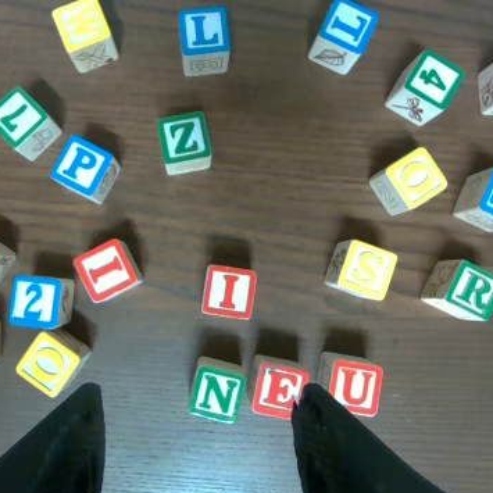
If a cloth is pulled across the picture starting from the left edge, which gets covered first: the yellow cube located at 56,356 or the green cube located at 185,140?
the yellow cube
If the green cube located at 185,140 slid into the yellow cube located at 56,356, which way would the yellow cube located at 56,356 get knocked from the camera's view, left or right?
left
